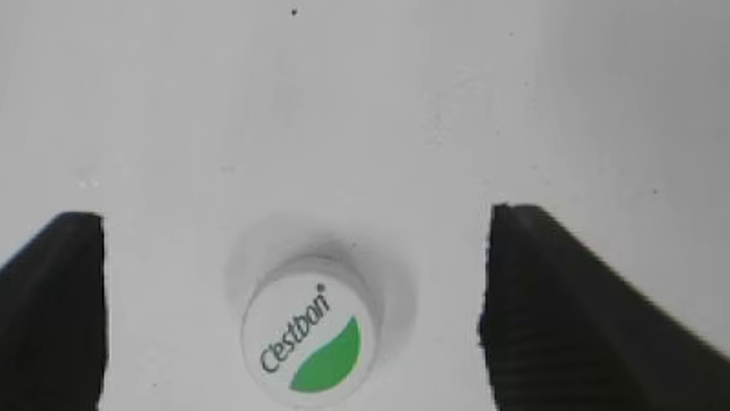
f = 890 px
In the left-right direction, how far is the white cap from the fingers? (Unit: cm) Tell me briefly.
Just about 0.3 cm to the right.
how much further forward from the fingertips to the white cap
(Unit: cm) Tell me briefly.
5.8 cm in the pointing direction.
